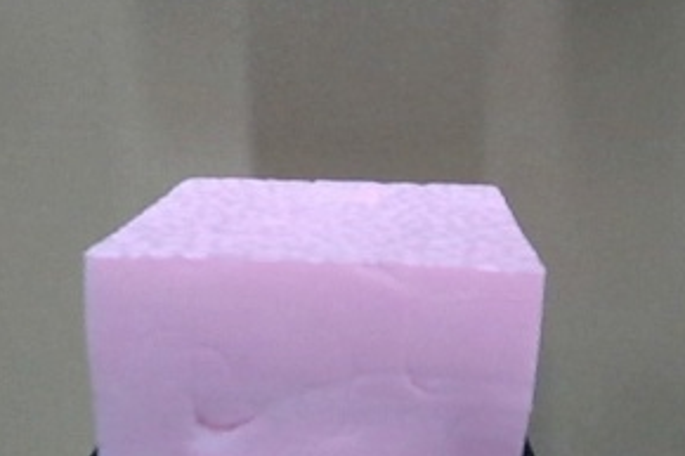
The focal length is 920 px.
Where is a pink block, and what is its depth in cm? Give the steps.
Pixel: (315, 350)
Edge pixels: (98, 433), (525, 433)
Size in pixels = 525 - 98 = 427 px
Actual size: about 5.7 cm
Distance from the camera = focal length * actual size / size in pixels = 920 * 5.7 / 427 = 12.3 cm
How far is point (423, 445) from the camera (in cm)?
12.1
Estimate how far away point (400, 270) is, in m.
0.12
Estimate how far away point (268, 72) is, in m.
0.24
